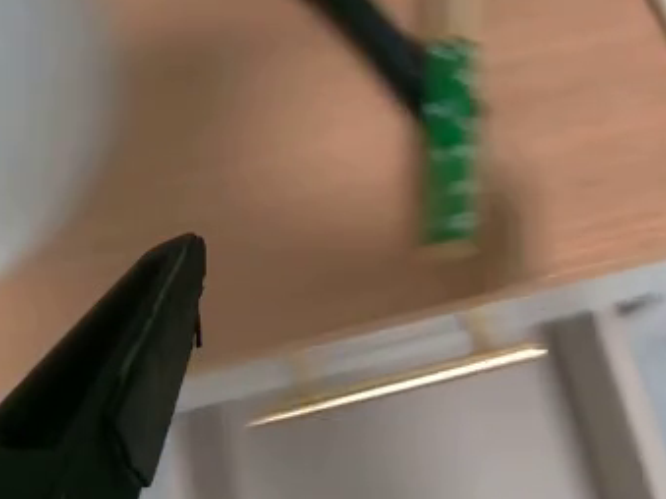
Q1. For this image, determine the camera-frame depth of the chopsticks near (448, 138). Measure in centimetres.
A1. Its depth is about 23.9 centimetres.

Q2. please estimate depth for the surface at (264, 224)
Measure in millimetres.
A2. About 243 millimetres from the camera.

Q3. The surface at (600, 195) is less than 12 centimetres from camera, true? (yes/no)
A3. no

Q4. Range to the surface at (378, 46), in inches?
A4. The depth is 9.9 inches.

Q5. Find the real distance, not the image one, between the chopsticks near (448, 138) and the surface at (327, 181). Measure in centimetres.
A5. Estimated: 4.8 centimetres.

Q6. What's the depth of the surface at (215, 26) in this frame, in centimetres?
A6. Roughly 26.3 centimetres from the viewpoint.

